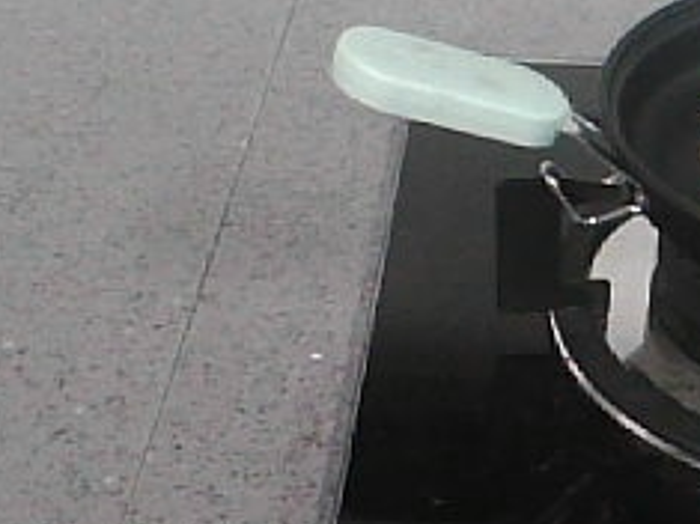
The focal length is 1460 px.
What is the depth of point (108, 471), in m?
0.429
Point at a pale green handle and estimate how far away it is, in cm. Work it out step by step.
Location: (418, 78)
Edges: (335, 57), (569, 119)
Size in the image = sqrt((569 - 335)^2 + (119 - 57)^2) = 242 px
Real size ≈ 6.4 cm
Depth = focal length * real size / size in the image = 1460 * 6.4 / 242 = 38.6 cm
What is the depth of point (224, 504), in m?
0.421
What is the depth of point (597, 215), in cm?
43.6
